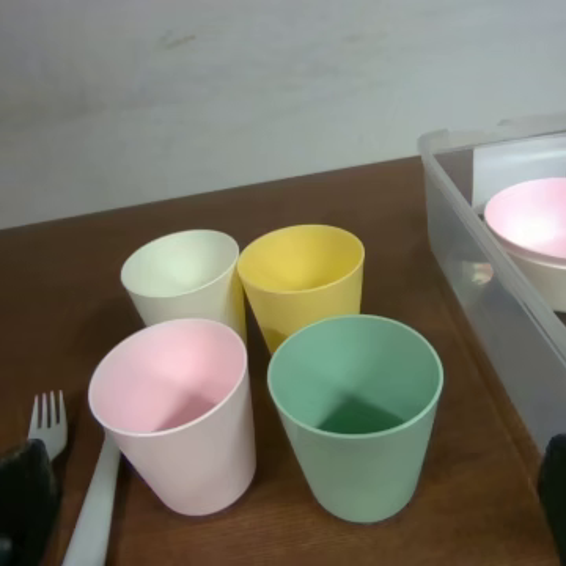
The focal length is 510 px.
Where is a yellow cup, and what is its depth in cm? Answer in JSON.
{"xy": [304, 260], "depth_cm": 34.6}
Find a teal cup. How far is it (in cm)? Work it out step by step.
Position in the image: (356, 367)
Edges: (332, 318), (405, 505)
Apparent span = √((405 − 332)² + (505 − 318)²) = 201 px
Real span ≈ 9.9 cm
Distance = focal length × real span / apparent span = 510 × 9.9 / 201 = 25.1 cm
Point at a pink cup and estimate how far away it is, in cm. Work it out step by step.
Position in the image: (170, 406)
Edges: (163, 322), (180, 512)
Apparent span = √((180 − 163)² + (512 − 322)²) = 191 px
Real span ≈ 9.7 cm
Distance = focal length × real span / apparent span = 510 × 9.7 / 191 = 25.9 cm
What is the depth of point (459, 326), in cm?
36.6
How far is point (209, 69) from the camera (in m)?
0.540
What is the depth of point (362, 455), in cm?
20.5
